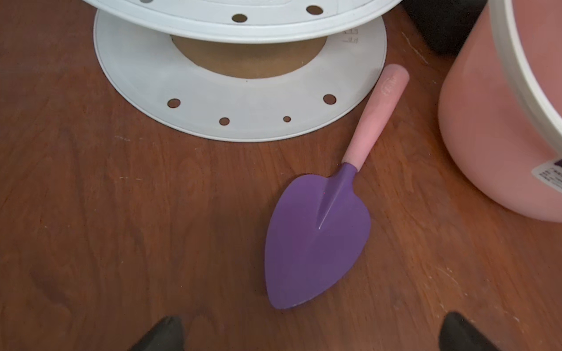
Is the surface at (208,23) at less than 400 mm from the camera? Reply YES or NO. YES
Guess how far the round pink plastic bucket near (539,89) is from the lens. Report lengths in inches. approx. 5.2 in
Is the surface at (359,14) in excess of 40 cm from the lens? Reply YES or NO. NO
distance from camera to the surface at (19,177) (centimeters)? approx. 23.9 cm
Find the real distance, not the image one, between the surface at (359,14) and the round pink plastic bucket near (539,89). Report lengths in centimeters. approx. 10.8 cm
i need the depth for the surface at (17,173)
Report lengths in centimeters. approx. 24.0 cm
